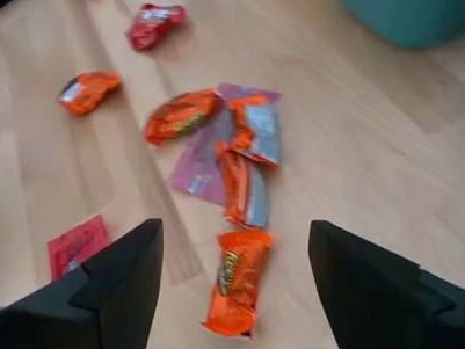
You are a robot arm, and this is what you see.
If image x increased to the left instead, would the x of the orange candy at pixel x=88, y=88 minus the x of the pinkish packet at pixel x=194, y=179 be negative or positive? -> positive
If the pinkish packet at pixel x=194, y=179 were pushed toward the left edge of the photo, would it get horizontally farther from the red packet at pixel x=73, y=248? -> no
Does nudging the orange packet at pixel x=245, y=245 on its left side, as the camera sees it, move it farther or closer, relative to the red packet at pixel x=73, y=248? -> farther
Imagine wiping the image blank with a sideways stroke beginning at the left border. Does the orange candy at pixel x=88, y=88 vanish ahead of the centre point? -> yes
